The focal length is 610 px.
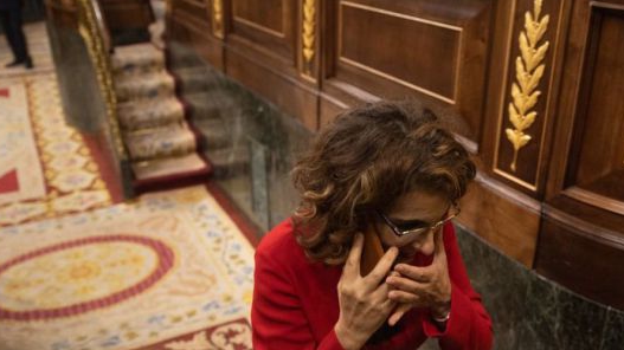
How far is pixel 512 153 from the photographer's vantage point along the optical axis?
6.22ft

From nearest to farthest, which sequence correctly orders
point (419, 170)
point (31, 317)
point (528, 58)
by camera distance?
point (419, 170) < point (528, 58) < point (31, 317)

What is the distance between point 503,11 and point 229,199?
340cm

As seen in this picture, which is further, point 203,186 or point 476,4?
point 203,186

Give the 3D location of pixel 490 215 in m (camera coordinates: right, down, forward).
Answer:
(0.60, 0.14, 2.01)

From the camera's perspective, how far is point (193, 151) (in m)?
5.45

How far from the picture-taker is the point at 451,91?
2164 mm

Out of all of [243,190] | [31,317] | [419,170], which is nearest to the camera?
[419,170]

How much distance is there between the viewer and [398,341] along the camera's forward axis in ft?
4.27

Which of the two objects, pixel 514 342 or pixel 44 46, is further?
pixel 44 46

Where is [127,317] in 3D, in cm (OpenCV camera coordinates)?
(-99, 77, 342)

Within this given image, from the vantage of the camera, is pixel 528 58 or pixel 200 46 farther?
pixel 200 46

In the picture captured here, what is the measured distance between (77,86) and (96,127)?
17.9 inches

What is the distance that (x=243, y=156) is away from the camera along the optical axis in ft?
14.7

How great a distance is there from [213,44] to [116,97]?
125cm

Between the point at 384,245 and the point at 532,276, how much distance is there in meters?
0.91

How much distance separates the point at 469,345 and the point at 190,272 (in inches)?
108

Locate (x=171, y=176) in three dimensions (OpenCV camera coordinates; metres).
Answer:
(-1.14, 0.01, 5.10)

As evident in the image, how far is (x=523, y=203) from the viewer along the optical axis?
186 cm

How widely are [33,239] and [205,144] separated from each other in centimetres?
159

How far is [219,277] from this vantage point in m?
3.82

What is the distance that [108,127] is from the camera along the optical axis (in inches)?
204

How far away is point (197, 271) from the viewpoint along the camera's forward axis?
12.7ft
